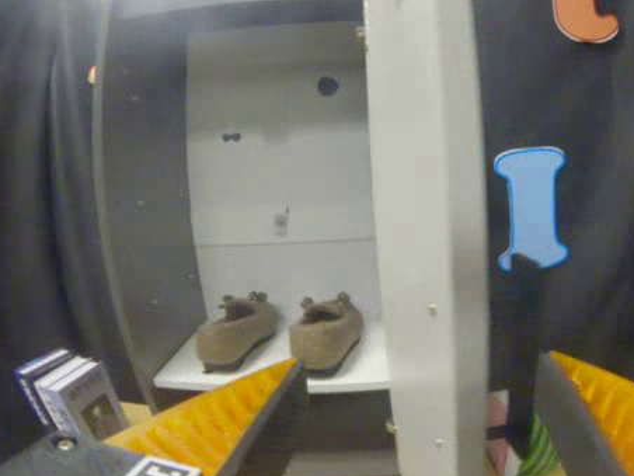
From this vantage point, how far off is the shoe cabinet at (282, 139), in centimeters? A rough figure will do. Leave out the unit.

81

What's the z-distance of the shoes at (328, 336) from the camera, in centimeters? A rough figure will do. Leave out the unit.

61

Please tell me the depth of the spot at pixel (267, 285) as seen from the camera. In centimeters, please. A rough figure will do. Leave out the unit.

85

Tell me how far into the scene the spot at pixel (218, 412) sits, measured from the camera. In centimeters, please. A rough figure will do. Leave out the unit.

12

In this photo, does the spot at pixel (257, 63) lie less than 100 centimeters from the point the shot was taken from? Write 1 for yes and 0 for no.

1

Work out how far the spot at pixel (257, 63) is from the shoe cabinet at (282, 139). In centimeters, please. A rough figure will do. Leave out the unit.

17

